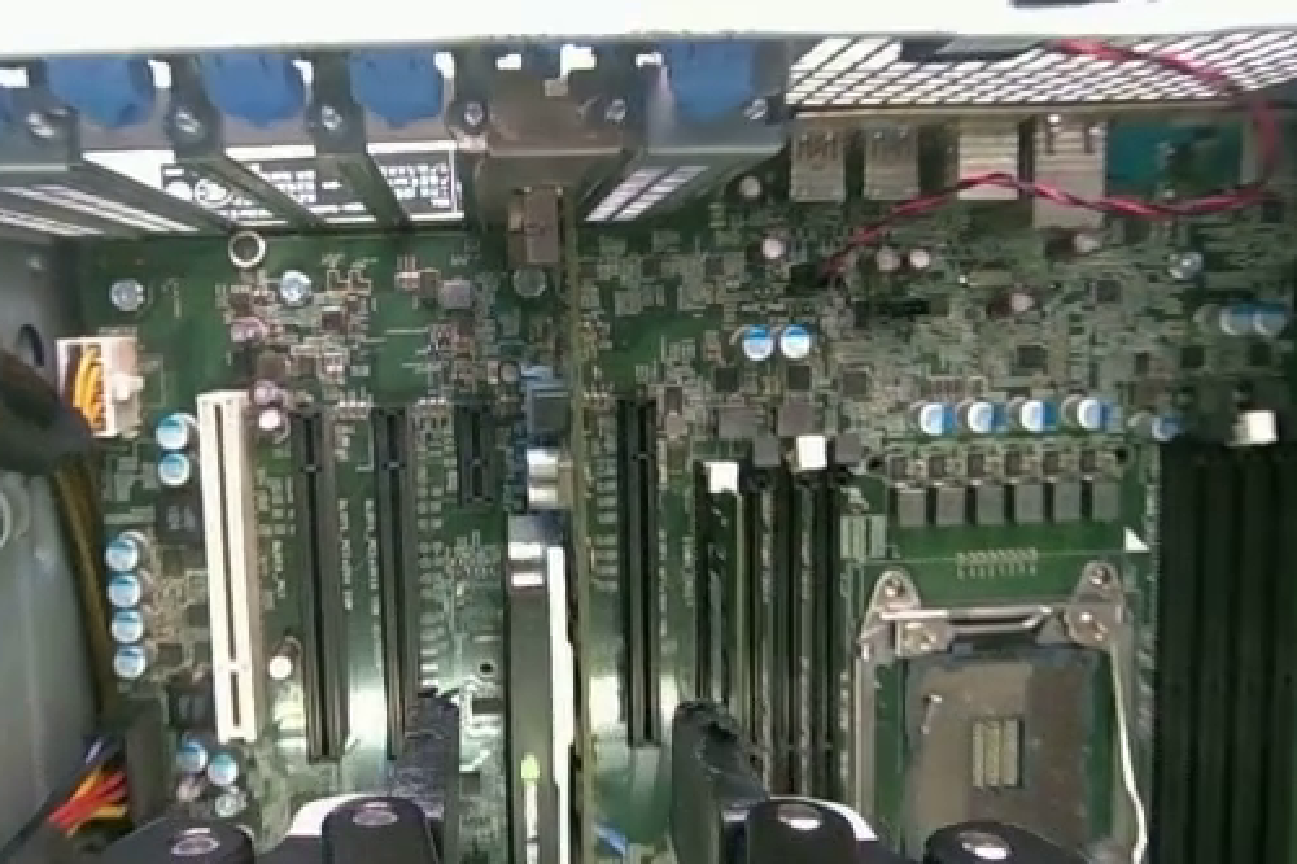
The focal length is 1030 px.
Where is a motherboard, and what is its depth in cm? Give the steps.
Pixel: (737, 452)
Opposite edges: (115, 670), (1160, 502)
Size in the image = sqrt((1160 - 115)**2 + (670 - 502)**2) = 1058 px
Physical size ~ 27.7 cm
Depth = focal length * physical size / size in the image = 1030 * 27.7 / 1058 = 27.0 cm
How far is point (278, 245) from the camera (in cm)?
25.6
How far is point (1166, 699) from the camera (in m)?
0.274
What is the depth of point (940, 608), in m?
0.271
